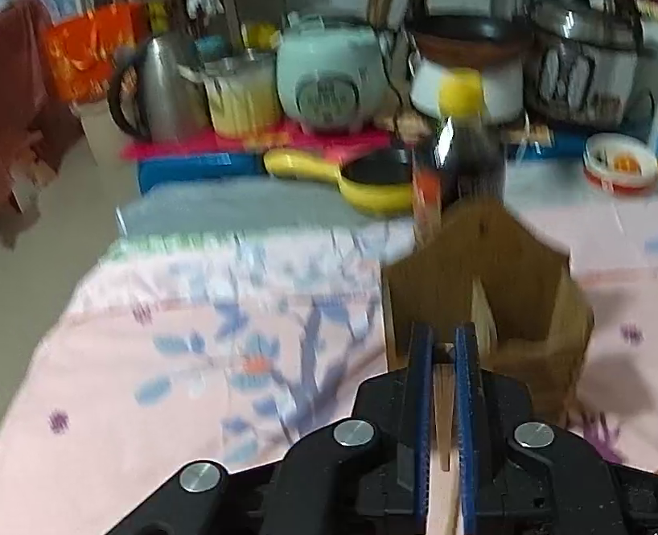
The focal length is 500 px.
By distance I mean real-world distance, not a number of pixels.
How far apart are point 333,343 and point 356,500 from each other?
43.0cm

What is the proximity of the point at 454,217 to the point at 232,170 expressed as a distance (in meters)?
0.67

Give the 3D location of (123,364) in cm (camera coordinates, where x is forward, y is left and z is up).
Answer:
(50.1, 22.7, -10.6)

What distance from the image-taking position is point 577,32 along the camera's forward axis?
0.77 metres

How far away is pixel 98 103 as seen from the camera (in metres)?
1.75

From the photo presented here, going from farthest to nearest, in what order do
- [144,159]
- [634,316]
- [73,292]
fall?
1. [73,292]
2. [144,159]
3. [634,316]

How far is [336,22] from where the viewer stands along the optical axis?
0.87 m

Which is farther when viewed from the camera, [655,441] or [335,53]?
[335,53]

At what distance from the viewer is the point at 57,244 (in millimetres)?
1585

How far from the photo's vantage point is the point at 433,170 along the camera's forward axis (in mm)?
359

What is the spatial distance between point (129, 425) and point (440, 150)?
0.38 meters

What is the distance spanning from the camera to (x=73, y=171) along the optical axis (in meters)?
1.95

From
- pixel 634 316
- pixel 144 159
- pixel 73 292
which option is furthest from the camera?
pixel 73 292

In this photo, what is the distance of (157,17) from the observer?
72.41 inches

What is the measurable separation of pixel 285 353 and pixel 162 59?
2.291 feet

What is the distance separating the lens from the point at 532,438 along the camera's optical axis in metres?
0.07

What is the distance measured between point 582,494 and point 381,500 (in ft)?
0.10

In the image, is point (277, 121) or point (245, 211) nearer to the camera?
point (245, 211)

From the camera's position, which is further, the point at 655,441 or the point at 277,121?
the point at 277,121

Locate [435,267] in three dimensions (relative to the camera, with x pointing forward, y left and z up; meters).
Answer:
(0.348, -0.076, 0.000)

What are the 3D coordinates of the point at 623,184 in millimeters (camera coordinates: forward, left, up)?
(610, -418, 114)

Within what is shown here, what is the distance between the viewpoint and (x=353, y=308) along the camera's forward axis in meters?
0.54

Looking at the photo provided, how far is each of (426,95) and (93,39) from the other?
1.47 metres
